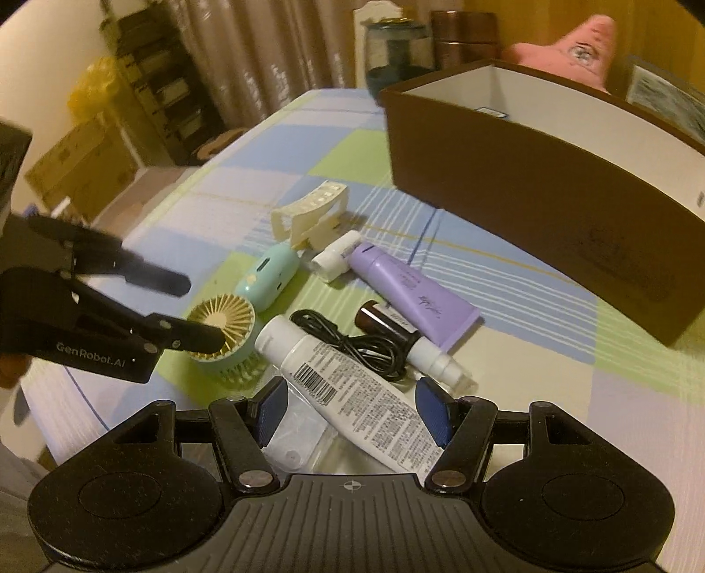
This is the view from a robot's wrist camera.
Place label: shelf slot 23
Does the point near (243,314) lie farther from the camera than the surface at (150,217)? Reply YES or NO.
NO.
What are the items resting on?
They are on a table with a multicoloured checked cloth in pastel shades.
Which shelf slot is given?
The slot given is number 23.
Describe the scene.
A cluster of small items, including tubes, bottles and a coiled black cable, lies on a covered table. A large brown box with a white interior stands nearby, and black gripper parts show at the edges. Curtains and other household things are in the background.
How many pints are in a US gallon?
Eight pints
Give the depth of the open brown box near (550,194) relative to the camera.
0.212 meters.
is the purple tube near (414,290) further away than 0.5 meters from cam
Reply YES or NO.
NO.
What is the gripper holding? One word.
Nothing
